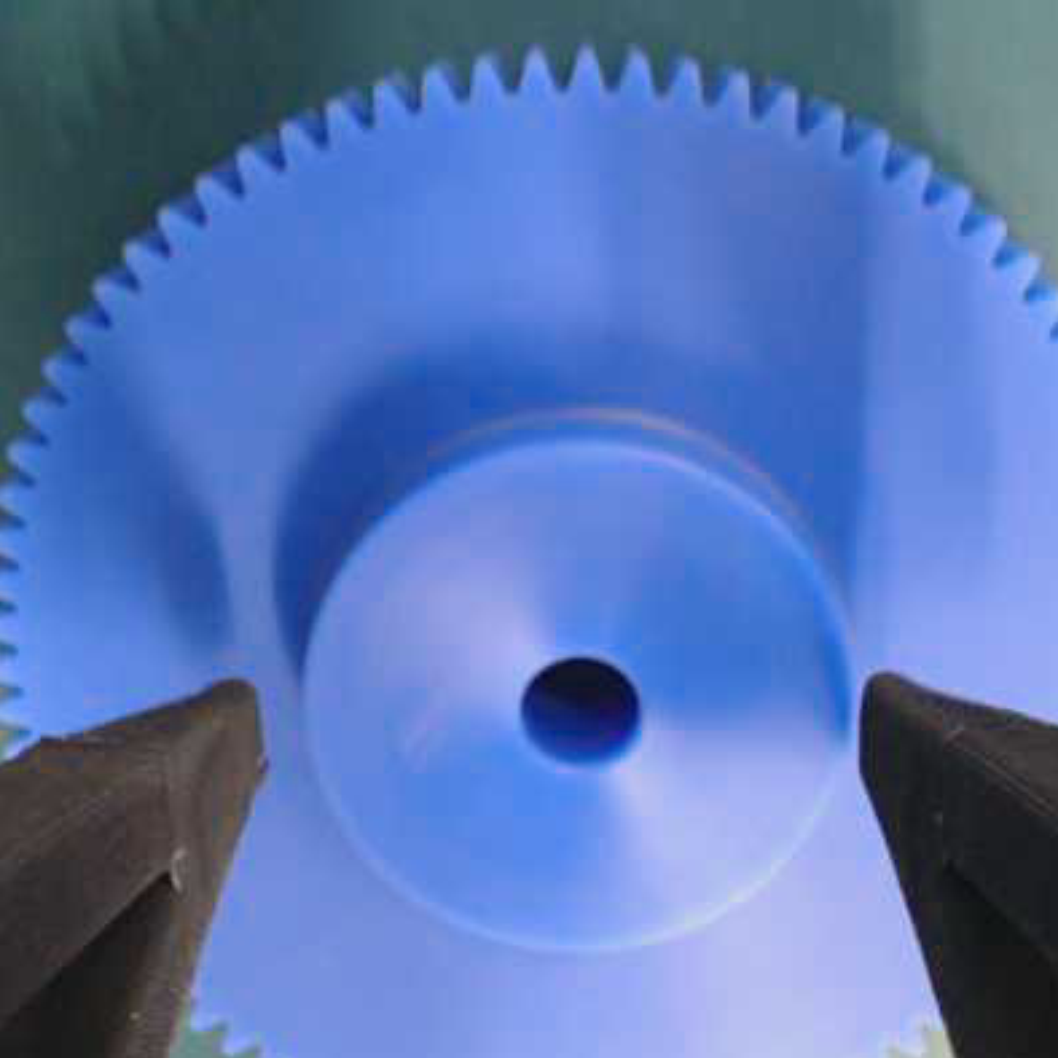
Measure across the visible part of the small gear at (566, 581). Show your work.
Physical span ≈ 12.5 cm
Opposite edges: (234, 1050), (883, 134)
Apparent span = sqrt((883 - 234)^2 + (1050 - 134)^2) = 1123 px
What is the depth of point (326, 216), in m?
0.170
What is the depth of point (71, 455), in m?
0.176
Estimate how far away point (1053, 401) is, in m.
0.178
